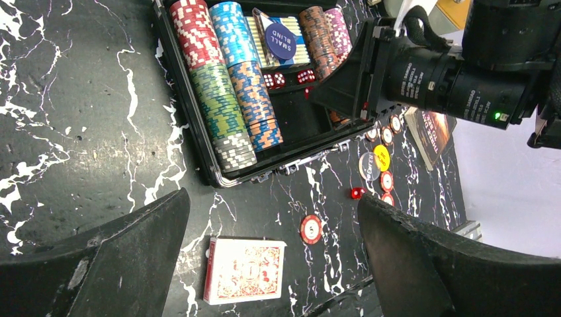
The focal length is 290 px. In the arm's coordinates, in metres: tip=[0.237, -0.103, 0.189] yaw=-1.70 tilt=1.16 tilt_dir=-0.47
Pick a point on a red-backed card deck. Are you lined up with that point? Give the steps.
Red-backed card deck: at (244, 267)
Going straight down, the gripper lands at: (164, 201)
Error right in the image ~ 0.085 m
Error up in the image ~ -0.072 m
Image right, in the arm's axes = (cos(yaw), sin(yaw)) = (cos(-1.70), sin(-1.70)) = (-0.129, -0.992)
Image up, in the arm's axes = (-sin(yaw), cos(yaw)) = (0.992, -0.129)
Move = error right * image right + error up * image up = 0.085 * (-0.129, -0.992) + (-0.072) * (0.992, -0.129) = (-0.082, -0.075) m
New position = tip + move = (0.237, -0.103) + (-0.082, -0.075) = (0.155, -0.178) m
Length of the move = sqrt((-0.082)**2 + (-0.075)**2) = 0.111 m
Lined up (within 0.02 m)? 0.111 >= 0.02, so no
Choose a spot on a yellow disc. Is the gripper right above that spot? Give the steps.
Yellow disc: at (382, 158)
Going straight down, the gripper lands at: (164, 201)
Error right in the image ~ 0.384 m
Error up in the image ~ 0.085 m
Image right, in the arm's axes = (cos(yaw), sin(yaw)) = (cos(-1.70), sin(-1.70)) = (-0.129, -0.992)
Image up, in the arm's axes = (-sin(yaw), cos(yaw)) = (0.992, -0.129)
Move = error right * image right + error up * image up = 0.384 * (-0.129, -0.992) + 0.085 * (0.992, -0.129) = (0.035, -0.392) m
New position = tip + move = (0.237, -0.103) + (0.035, -0.392) = (0.272, -0.495) m
Length of the move = sqrt(0.035**2 + (-0.392)**2) = 0.394 m
Lined up (within 0.02 m)? 0.394 >= 0.02, so no
